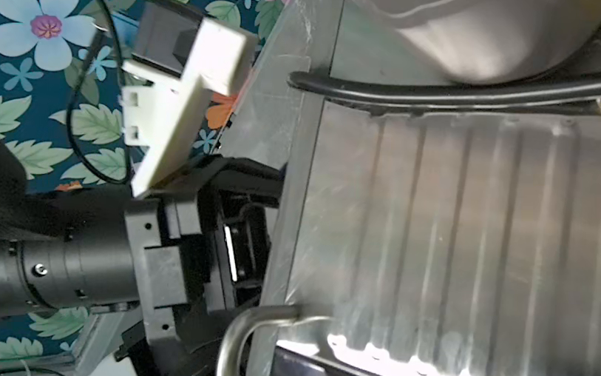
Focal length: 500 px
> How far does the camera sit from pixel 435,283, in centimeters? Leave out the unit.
13.9
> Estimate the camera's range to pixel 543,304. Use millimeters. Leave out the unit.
116
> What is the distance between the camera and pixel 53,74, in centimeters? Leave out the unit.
63.3
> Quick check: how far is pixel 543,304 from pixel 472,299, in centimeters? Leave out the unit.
2.0
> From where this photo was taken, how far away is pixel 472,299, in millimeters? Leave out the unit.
130
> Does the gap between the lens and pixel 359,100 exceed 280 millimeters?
No.
